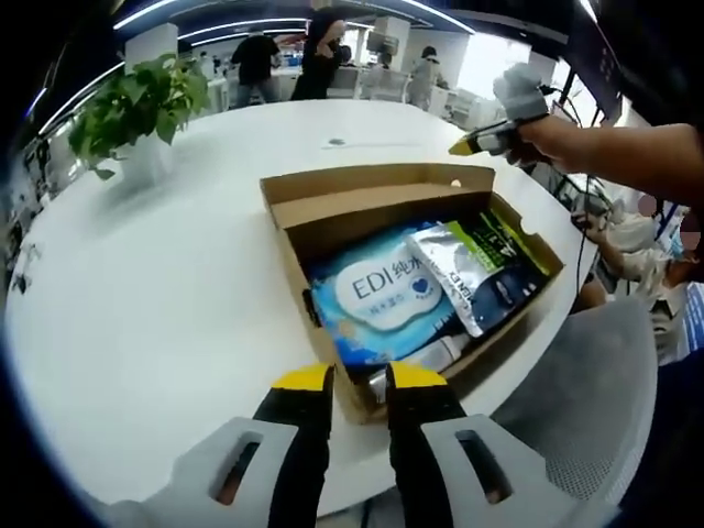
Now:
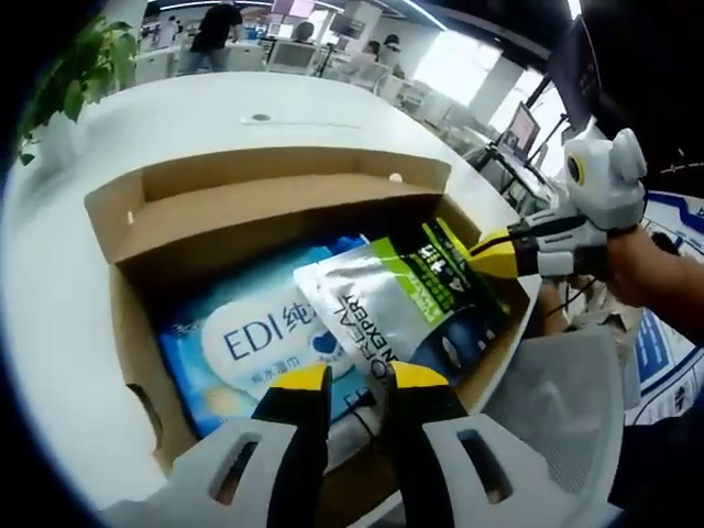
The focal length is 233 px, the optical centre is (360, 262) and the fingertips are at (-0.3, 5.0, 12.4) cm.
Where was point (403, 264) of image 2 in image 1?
[468, 237]
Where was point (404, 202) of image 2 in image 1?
[465, 198]
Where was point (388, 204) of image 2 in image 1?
[455, 198]
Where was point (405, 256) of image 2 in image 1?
[469, 233]
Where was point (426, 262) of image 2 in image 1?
[483, 237]
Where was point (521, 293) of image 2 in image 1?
[556, 260]
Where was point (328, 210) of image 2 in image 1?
[416, 202]
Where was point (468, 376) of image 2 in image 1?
[517, 310]
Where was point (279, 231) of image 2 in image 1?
[387, 215]
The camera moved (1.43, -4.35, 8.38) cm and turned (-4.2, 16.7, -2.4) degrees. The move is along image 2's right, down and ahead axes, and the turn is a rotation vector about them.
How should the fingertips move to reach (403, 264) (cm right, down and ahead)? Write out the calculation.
Match in image 1: (468, 237)
Lens distortion: small
Corrected for the turn = (468, 237) rotated by (4.2, -16.7, 2.4) degrees = (395, 225)
Shift in y = 225 - 264 = -39 px
Pixels from centre = 225 - 262 = -37 px
Depth = (focal length · move down - pixels from centre · move ahead) / shift = (233 · (-4.35) - (-37) · 8.38) / (-39) = (-1013.55 - (-310.06)) / (-39) = -703.49 / (-39) = 18.0 cm
Right of the camera = (x - centre x) · depth / focal length = (403 - 360) · 18.0 / 233 = 3.3 cm
Down from the camera = (y - centre y) · depth / focal length = (264 - 262) · 18.0 / 233 = 0.2 cm
From the fingertips = (right, down, depth) - fingertips = (3.3, 0.2, 18.0) - (-0.3, 5.0, 12.4) = (3.6, -4.8, 5.6) cm
Would closing now pinch that exact spot? no
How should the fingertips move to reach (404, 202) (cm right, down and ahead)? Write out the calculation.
Match in image 1: (465, 198)
Lens distortion: too large to triangulate
Depth by eye ≈ 20.7 cm
Right of the camera = (x - centre x) · depth / focal length = (404 - 360) · 20.7 / 233 = 3.9 cm
Down from the camera = (y - centre y) · depth / focal length = (202 - 262) · 20.7 / 233 = -5.3 cm
From the fingertips = (right, down, depth) - fingertips = (3.9, -5.3, 20.7) - (-0.3, 5.0, 12.4) = (4.2, -10.3, 8.3) cm
Would closing now pinch that exact spot? no
